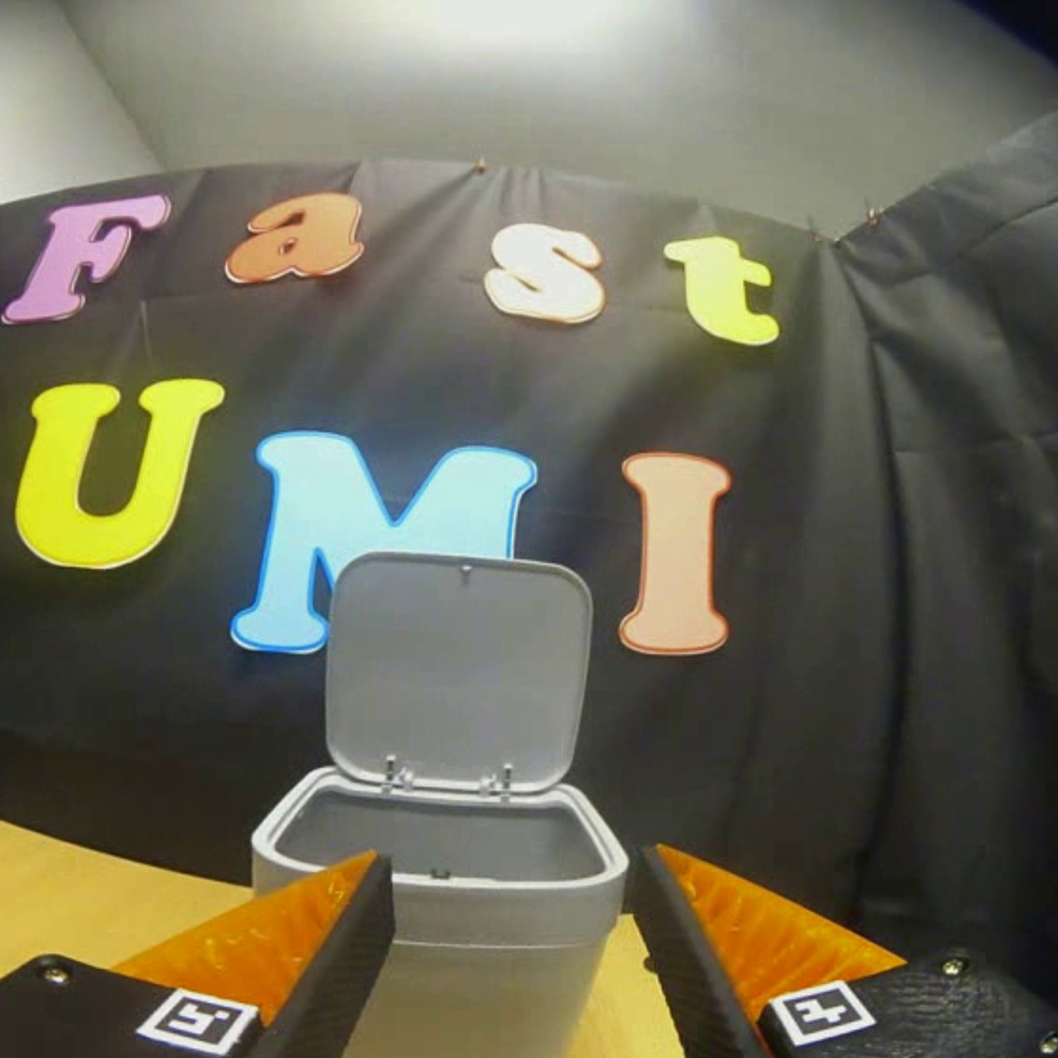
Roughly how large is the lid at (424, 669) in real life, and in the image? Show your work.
Real size ≈ 19.1 cm
Opposite edges: (327, 662), (584, 683)
Size in the image = √((584 − 327)² + (683 − 662)²) = 258 px
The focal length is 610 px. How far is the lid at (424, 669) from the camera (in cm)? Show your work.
Depth = focal length × real size / size in the image = 610 × 19.1 / 258 = 45.2 cm
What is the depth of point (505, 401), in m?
0.737
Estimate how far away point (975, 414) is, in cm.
68.2
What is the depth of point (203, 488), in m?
0.659
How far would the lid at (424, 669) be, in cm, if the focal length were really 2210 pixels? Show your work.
Depth = focal length × real size / size in the image = 2210 × 19.1 / 258 = 163.6 cm
